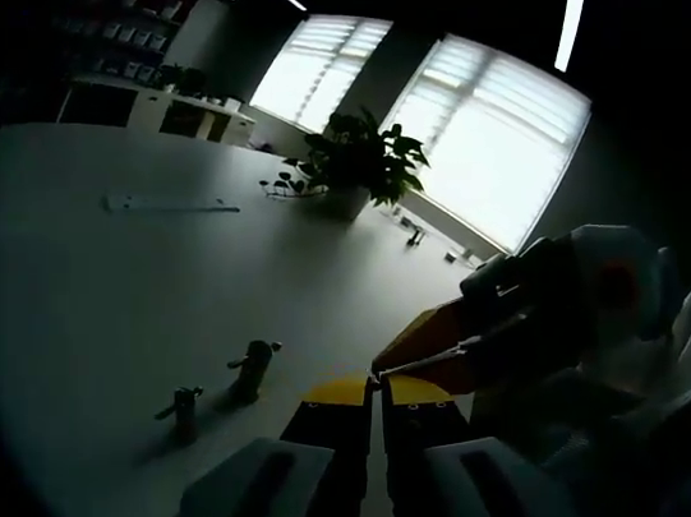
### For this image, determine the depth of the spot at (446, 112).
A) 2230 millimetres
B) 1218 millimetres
A

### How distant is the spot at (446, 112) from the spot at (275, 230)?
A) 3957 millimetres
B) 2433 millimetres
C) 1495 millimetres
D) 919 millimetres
B

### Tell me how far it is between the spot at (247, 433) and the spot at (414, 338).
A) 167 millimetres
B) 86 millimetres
A

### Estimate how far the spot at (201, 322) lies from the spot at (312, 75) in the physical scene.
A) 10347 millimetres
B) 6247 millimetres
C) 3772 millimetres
C

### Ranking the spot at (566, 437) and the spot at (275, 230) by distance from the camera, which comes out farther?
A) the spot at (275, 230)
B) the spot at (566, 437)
A

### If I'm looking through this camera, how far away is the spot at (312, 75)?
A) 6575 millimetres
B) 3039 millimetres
B

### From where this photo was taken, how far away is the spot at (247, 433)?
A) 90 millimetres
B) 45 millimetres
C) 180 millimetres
C

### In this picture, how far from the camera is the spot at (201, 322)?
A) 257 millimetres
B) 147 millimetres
A

